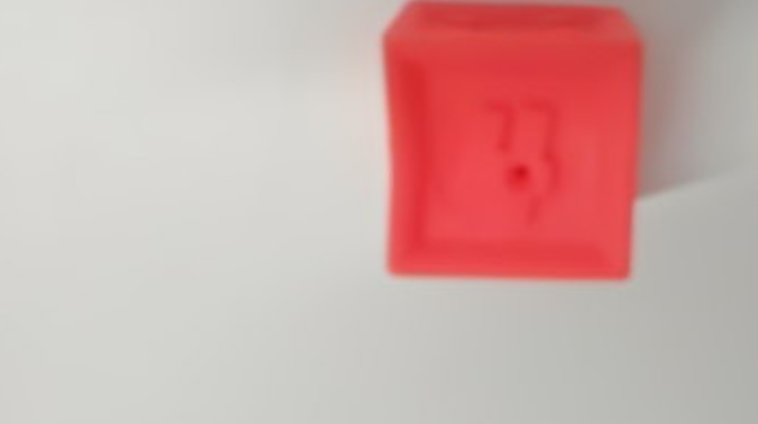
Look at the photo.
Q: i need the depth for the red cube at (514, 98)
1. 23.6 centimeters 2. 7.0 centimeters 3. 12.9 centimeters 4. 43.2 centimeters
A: 1.
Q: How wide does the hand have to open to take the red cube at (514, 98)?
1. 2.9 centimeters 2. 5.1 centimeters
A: 2.
